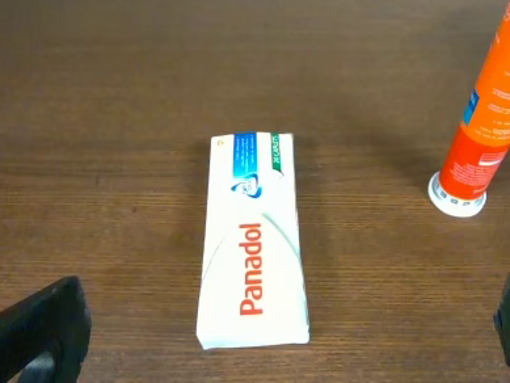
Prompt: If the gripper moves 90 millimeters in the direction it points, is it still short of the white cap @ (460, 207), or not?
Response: yes

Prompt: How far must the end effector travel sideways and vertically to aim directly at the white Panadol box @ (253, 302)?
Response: 20 millimeters left / 80 millimeters down

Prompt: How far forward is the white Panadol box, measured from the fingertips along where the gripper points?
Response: roughly 76 millimeters

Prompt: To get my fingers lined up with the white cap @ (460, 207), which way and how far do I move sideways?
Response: 99 millimeters right

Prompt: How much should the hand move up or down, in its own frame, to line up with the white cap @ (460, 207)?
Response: 74 millimeters down

